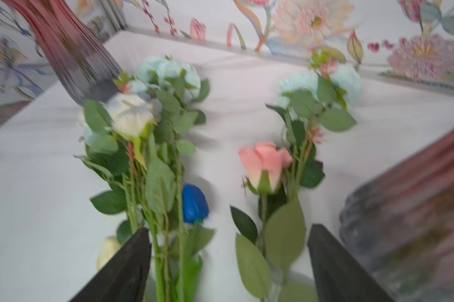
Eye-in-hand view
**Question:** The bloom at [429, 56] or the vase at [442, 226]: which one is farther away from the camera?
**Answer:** the bloom

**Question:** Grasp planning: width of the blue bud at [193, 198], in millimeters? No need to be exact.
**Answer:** 28 millimeters

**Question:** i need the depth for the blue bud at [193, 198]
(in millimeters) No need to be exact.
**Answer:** 258 millimeters

